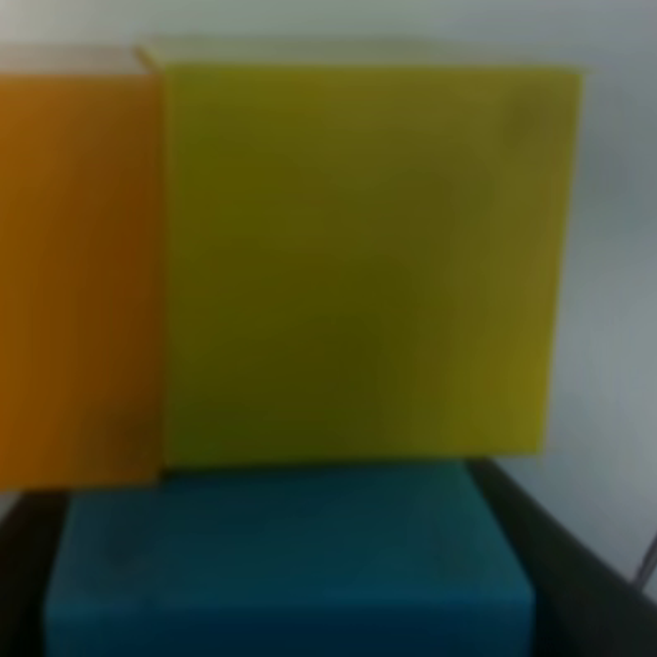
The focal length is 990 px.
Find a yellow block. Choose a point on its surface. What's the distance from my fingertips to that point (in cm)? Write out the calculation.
Where the fingertips would meet: pixel (253, 522), depth ≈ 12.0 cm
Yellow block: pixel (368, 192), depth ≈ 9.5 cm
Forward = object depth − fingertip depth = 9.5 − 12.0 = -2.5 cm
Right of the fingertips ≈ 1.0 cm
Down from the fingertips ≈ -3.8 cm
Distance = √(forward² + right² + down²) = √((-2.5)² + 1.0² + (-3.8)²) = 4.7 cm
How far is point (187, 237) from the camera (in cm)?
9.3
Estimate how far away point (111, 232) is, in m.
0.093
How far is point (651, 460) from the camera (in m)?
0.149
